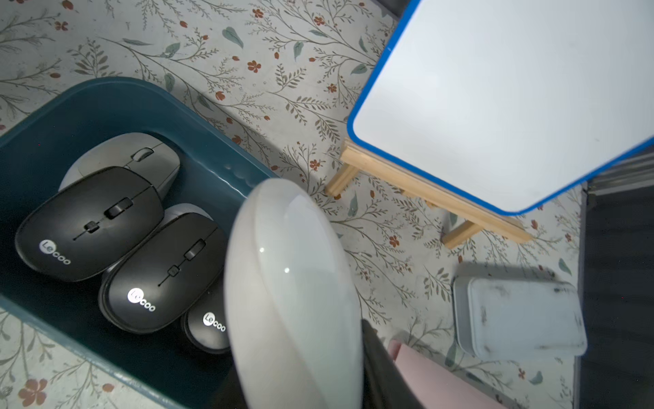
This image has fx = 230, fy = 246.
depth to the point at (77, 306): 0.169 m.
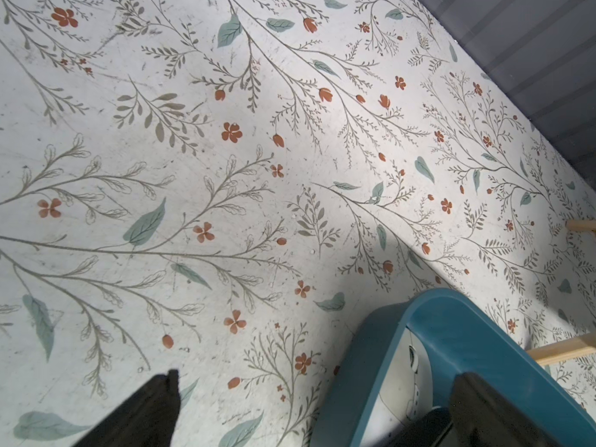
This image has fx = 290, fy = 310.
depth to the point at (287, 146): 0.253 m.
